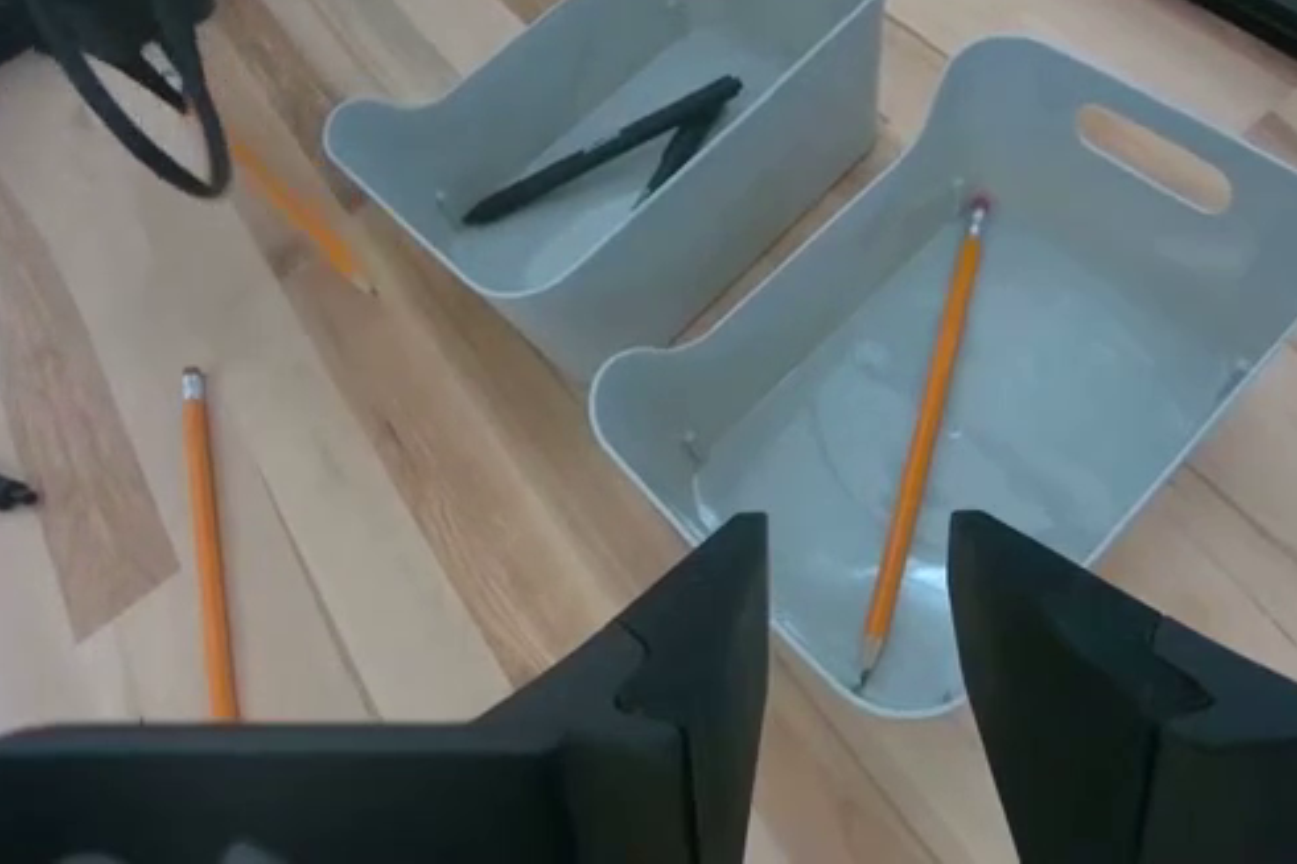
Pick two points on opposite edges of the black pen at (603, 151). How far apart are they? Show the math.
Physical size ≈ 13.8 cm
Opposite edges: (466, 221), (740, 82)
Size in the image = √((740 − 466)² + (221 − 82)²) = 307 px
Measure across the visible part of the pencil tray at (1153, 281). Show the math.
Physical size ≈ 14.2 cm
Opposite edges: (847, 206), (1142, 502)
Size in the image = √((1142 − 847)² + (502 − 206)²) = 418 px
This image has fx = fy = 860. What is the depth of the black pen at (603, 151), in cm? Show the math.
Depth = focal length × physical size / size in the image = 860 × 13.8 / 307 = 38.7 cm
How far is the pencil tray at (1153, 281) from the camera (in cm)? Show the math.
Depth = focal length × physical size / size in the image = 860 × 14.2 / 418 = 29.2 cm
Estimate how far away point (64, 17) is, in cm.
32.3
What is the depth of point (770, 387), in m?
0.328
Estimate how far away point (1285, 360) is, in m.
0.304
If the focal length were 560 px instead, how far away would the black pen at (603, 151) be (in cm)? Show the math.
Depth = focal length × physical size / size in the image = 560 × 13.8 / 307 = 25.2 cm
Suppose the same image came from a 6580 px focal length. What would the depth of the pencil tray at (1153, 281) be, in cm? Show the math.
Depth = focal length × physical size / size in the image = 6580 × 14.2 / 418 = 223.5 cm
